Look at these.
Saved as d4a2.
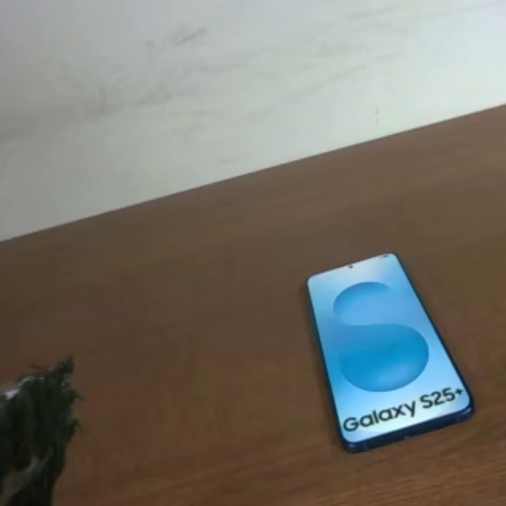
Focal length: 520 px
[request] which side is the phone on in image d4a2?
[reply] right
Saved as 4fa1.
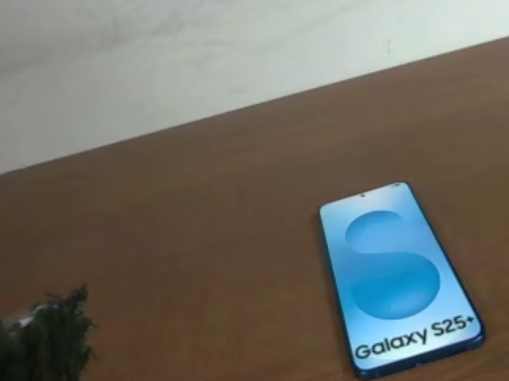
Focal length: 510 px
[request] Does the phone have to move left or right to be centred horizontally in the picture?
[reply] left
